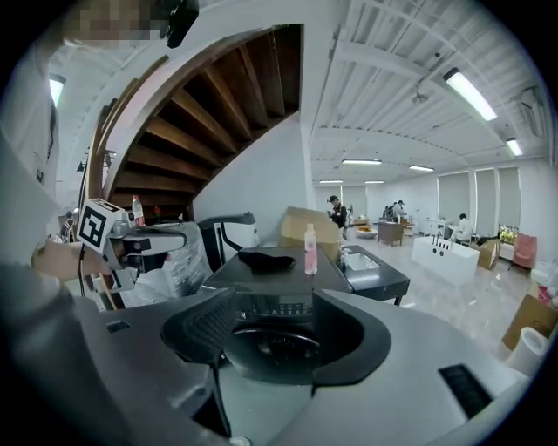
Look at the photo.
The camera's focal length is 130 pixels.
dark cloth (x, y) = 267,257
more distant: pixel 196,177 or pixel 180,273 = pixel 196,177
